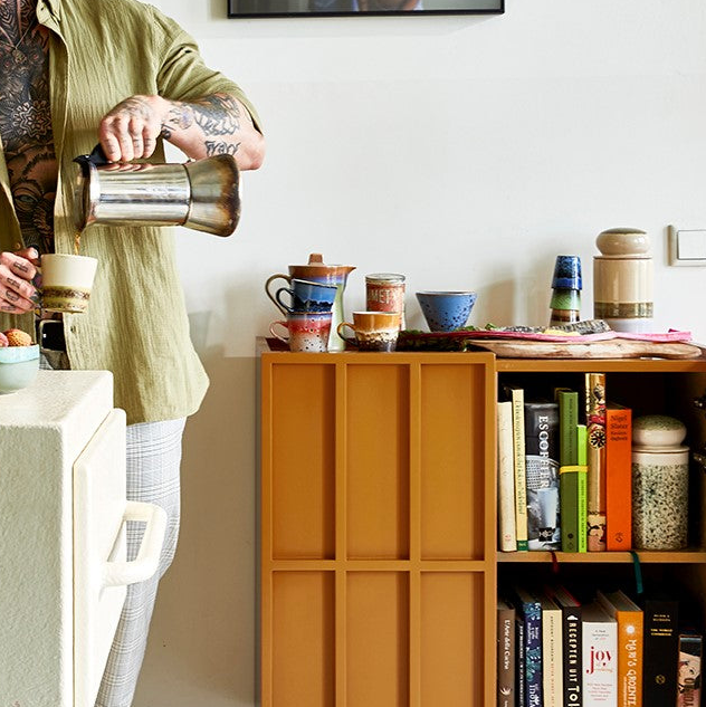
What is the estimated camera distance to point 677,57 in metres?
2.53

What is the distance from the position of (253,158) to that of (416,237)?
1.70ft

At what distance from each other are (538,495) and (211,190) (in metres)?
0.84

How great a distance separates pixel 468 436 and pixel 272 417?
36cm

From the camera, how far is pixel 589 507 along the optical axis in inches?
89.0

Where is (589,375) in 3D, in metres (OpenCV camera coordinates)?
(0.44, 0.04, 2.25)

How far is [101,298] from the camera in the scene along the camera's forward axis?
2104 millimetres

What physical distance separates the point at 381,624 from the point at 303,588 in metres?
0.16

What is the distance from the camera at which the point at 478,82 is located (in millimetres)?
2532

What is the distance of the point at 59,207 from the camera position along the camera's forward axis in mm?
2016

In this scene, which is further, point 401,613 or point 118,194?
point 401,613

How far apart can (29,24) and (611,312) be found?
1.21 m

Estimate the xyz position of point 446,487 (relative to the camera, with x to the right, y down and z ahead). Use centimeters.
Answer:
(17, 24, 221)

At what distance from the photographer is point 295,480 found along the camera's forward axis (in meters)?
2.21

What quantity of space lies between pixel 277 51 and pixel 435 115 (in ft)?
1.16

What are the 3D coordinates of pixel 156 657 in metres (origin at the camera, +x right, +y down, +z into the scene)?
(-0.42, 0.65, 2.60)

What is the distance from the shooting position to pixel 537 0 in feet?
8.27

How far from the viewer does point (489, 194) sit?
8.35 ft

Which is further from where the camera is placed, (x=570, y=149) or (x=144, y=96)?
(x=570, y=149)

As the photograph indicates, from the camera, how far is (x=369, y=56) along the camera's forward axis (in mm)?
2523
